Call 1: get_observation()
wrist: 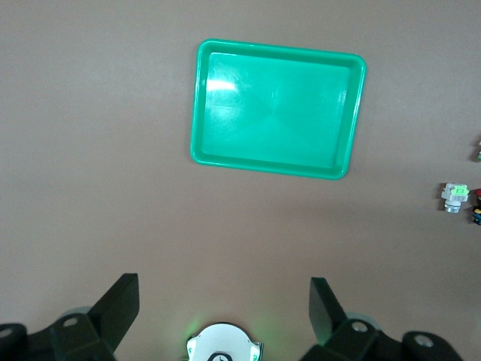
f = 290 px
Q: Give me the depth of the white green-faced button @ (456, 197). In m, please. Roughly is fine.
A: 0.62
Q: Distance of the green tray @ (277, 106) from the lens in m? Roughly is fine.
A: 0.62
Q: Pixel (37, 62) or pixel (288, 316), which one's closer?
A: pixel (37, 62)
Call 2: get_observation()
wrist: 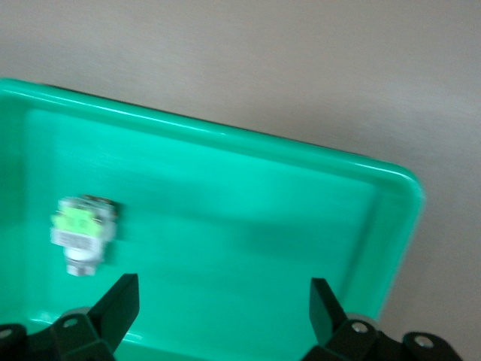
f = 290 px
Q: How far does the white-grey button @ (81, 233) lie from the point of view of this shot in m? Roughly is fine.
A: 0.23
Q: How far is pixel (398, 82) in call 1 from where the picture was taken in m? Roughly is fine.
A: 0.60
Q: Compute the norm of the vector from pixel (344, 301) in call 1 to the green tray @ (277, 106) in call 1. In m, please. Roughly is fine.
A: 0.50
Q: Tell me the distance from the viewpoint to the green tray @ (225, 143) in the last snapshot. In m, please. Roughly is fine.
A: 0.22
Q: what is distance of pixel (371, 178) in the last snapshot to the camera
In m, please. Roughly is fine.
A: 0.22
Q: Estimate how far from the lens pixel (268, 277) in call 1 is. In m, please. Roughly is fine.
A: 0.71
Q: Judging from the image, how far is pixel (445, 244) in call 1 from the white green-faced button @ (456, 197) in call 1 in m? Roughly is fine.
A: 0.12
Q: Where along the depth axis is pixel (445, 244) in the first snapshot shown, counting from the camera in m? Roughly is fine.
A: 0.67
